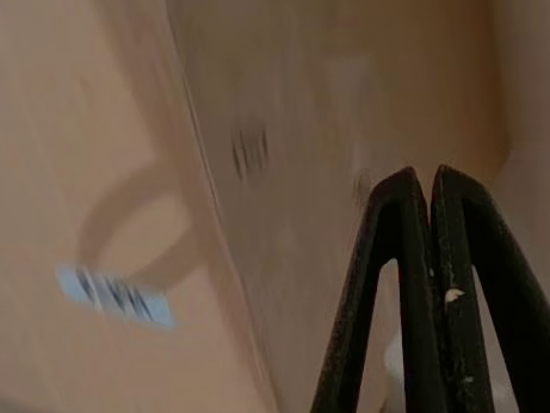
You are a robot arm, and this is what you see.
Who's farther from the camera here, the surface at (87, 301) or the surface at (473, 106)?
Answer:
the surface at (473, 106)
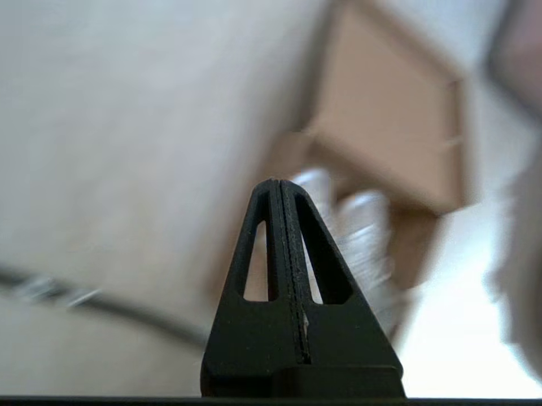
Who's farther from the camera here, the surface at (513, 69) or the surface at (165, 278)?
Answer:
the surface at (513, 69)
